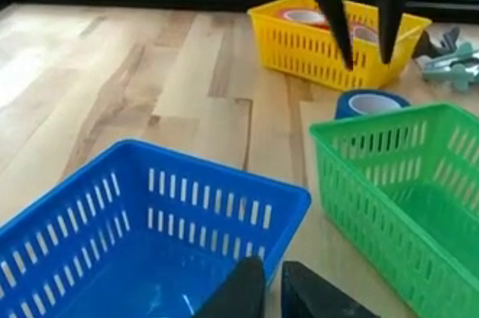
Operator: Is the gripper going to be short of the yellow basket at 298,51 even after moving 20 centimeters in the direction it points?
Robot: yes
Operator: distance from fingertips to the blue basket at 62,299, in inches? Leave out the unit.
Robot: 6.6
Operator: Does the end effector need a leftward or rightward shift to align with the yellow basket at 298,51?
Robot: right
